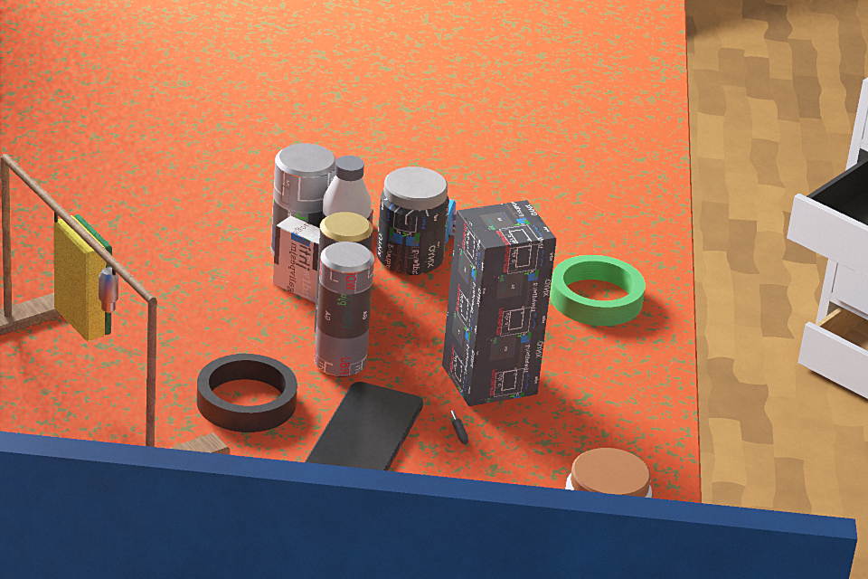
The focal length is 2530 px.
[request] Tell me which of the spot at pixel 622,462 and the spot at pixel 672,51 is more distant from the lens.
[reply] The spot at pixel 672,51 sits farther back.
[request] Not the pixel distance, the real one: how far is the spot at pixel 154,386 from the phone at 367,428 in meters?
[reply] approx 0.24 m
[request] Tell me the distance from the viewpoint to the spot at pixel 154,386. Report lengths in meters.
[reply] It's roughly 2.34 m from the lens.
[request] What's the distance to the phone at 367,428 from the camera position in meters?
[reply] Looks like 2.47 m.
[request] i need the depth for the spot at pixel 377,256
Report lengths in meters.
[reply] I'd say 2.73 m.
[request] The spot at pixel 74,290 or the spot at pixel 579,135: which one is nearer the camera?
[reply] The spot at pixel 74,290 is in front.
[request] Where along the depth axis is the plug at 459,429, counting from the camera in meters?
[reply] 2.48 m, roughly.
[request] What distance separates the spot at pixel 315,190 from the camera in meters?
[reply] About 2.65 m from the camera.
